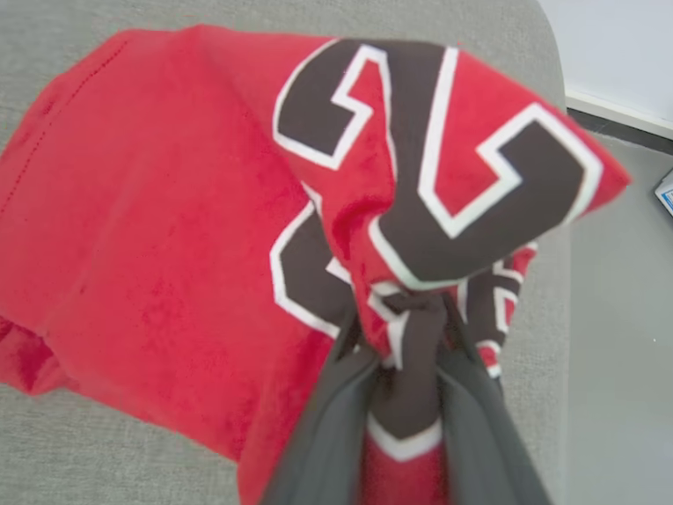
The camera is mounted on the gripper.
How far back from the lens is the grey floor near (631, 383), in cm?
The grey floor near (631, 383) sits 70.7 cm from the camera.
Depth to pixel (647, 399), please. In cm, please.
In camera coordinates, pixel (647, 399) has a depth of 71.5 cm.
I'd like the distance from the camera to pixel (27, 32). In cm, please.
Seen from the camera, pixel (27, 32) lies at a depth of 21.8 cm.
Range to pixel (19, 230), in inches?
The distance between the lens and pixel (19, 230) is 6.9 in.
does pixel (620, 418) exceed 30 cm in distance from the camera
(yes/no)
yes
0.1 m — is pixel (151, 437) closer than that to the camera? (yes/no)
no
